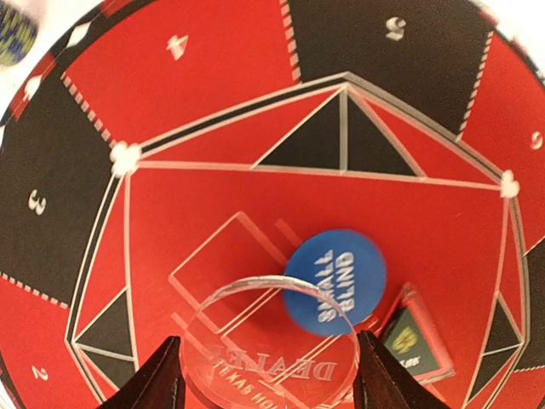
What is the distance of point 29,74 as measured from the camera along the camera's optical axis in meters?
0.131

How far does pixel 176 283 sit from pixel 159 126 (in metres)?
0.075

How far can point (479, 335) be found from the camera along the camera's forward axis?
13.1cm

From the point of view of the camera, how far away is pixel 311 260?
12.8 cm

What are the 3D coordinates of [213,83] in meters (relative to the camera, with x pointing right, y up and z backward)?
(-0.025, 0.056, -0.130)

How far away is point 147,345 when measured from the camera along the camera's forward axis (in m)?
0.132

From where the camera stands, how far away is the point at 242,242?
0.430 ft

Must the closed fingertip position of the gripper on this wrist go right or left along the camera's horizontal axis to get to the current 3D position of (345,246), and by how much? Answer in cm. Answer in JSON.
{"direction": "right", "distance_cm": 3.5}

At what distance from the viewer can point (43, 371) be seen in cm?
13.3

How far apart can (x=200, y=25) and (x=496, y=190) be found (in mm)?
183

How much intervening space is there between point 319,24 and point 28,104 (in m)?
0.173

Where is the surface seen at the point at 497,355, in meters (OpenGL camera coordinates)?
(0.151, -0.100, -0.131)

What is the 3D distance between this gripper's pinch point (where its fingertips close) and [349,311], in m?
0.051

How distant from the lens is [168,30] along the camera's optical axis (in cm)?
12.9

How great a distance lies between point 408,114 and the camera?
130mm

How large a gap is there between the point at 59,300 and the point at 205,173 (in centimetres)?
11.3

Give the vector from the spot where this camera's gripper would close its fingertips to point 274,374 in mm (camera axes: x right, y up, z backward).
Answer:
(2, -11, -1)

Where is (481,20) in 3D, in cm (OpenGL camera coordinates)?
(14.0, 11.8, -12.8)

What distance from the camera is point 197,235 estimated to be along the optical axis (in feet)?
0.430

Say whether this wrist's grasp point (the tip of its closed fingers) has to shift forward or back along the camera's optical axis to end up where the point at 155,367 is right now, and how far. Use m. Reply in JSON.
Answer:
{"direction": "back", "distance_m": 0.023}

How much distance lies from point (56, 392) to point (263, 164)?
0.200 meters

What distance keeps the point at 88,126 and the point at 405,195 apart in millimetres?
163
